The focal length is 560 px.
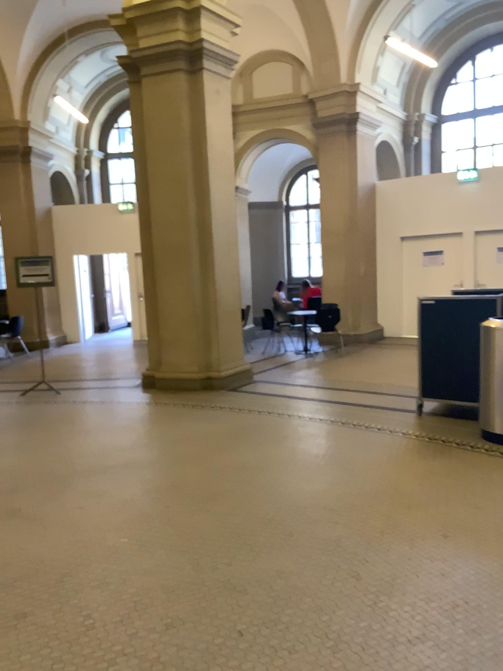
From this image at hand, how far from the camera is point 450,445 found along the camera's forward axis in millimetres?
4602

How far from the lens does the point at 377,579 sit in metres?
2.76

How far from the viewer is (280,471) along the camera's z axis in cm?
422

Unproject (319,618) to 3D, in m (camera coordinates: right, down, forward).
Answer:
(0.30, 1.28, 2.48)

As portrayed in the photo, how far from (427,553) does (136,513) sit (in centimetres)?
178

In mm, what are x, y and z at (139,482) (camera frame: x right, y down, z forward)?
(-814, 1125, 4113)

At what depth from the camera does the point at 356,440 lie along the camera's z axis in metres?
4.86

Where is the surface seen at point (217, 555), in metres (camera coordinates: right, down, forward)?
(-0.18, 1.23, 3.04)

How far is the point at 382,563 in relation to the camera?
9.52 feet

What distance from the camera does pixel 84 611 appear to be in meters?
2.61

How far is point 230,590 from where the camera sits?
107 inches

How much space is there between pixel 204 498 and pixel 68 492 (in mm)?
991

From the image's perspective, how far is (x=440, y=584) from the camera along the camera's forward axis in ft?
8.86

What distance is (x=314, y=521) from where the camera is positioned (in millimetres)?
3385

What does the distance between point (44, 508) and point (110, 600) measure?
1270mm
